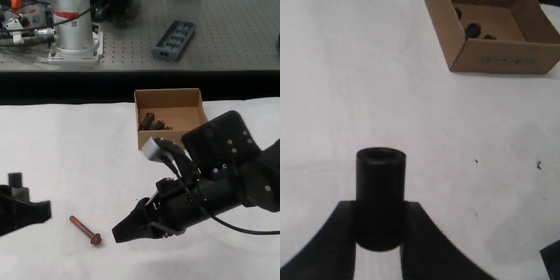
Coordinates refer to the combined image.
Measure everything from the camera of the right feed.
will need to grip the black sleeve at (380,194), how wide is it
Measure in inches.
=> 0.7
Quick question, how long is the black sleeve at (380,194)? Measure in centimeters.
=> 3.8
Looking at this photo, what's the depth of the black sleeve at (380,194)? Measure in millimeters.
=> 109
